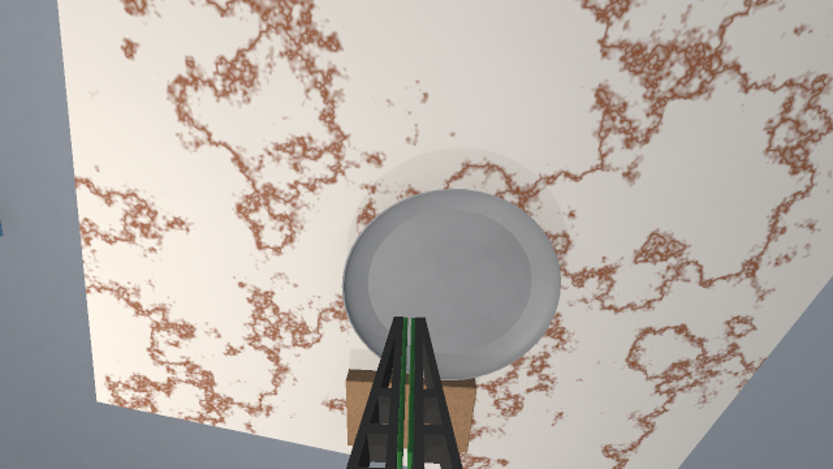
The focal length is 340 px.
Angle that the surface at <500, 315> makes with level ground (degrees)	0 degrees
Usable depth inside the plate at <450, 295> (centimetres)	1.1 cm
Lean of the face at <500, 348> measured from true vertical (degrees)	62 degrees
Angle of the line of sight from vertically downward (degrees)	21 degrees
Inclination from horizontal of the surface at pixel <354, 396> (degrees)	0 degrees
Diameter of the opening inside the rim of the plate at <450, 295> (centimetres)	15.6 cm
